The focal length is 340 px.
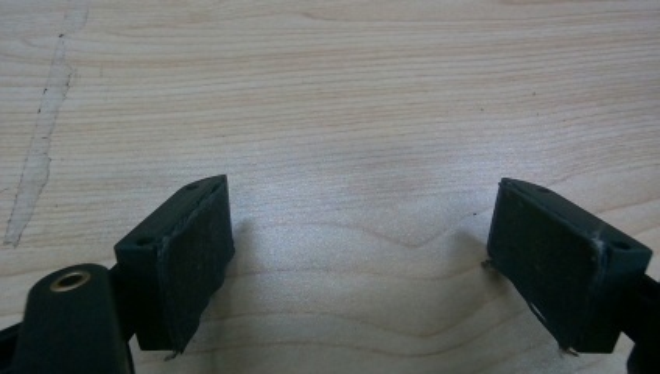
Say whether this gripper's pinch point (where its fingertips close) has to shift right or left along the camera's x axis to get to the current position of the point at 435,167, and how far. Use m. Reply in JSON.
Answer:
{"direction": "right", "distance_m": 0.029}

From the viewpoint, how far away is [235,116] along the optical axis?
0.134m

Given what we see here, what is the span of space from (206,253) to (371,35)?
12.3cm

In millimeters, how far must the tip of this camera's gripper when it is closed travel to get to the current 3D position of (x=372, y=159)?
22

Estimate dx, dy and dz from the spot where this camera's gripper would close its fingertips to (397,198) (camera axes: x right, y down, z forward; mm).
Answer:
(14, -3, 6)

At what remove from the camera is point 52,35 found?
15.1cm

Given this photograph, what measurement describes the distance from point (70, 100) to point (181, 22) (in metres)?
0.059

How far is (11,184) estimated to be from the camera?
119mm

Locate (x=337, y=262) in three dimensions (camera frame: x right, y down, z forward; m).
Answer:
(0.002, 0.024, 0.109)

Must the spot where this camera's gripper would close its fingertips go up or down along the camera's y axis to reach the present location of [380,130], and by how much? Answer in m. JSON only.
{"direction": "up", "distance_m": 0.030}

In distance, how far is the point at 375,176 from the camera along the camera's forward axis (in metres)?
0.123

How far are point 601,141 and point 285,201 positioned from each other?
12.4cm

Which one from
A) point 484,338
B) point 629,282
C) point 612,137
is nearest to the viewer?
point 629,282

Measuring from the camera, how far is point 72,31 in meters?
0.153

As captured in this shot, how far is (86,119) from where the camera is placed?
0.433 feet

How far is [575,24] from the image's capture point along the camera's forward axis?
0.157 m

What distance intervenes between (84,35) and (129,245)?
0.461 feet

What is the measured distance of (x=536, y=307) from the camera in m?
0.077

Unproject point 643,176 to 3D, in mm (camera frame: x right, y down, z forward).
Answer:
(116, -4, 124)

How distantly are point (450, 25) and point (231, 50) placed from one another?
100 millimetres

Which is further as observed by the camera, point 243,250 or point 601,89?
point 601,89

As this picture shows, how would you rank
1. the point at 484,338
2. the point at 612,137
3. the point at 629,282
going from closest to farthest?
the point at 629,282 → the point at 484,338 → the point at 612,137

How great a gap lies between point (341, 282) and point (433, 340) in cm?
3.2

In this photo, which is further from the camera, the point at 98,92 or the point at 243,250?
the point at 98,92

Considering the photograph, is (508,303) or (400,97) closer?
(508,303)

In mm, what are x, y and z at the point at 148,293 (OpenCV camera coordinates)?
(-35, 20, 64)

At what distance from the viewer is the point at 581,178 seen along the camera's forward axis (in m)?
0.124
